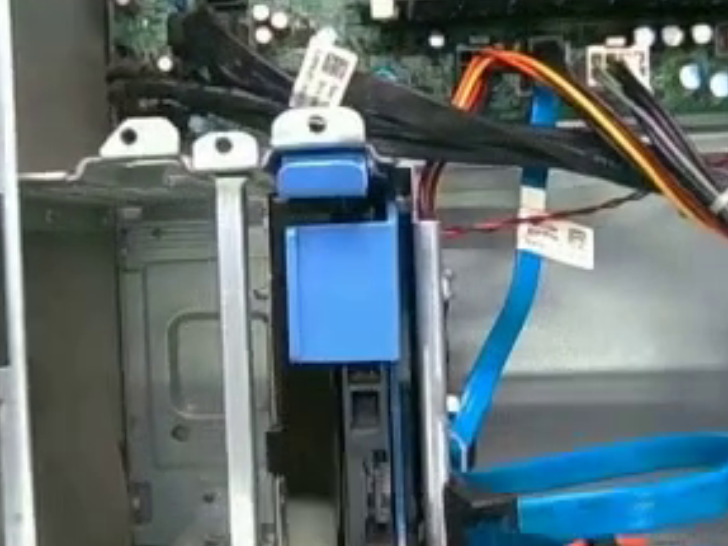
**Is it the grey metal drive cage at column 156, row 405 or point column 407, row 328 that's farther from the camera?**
grey metal drive cage at column 156, row 405

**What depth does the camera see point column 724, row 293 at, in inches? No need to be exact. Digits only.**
14

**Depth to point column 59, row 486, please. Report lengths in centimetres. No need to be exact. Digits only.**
26

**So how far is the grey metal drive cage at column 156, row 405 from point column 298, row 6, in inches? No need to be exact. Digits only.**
6

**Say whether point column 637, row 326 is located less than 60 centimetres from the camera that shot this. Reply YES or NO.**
YES

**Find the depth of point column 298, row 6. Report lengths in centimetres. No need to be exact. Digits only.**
33

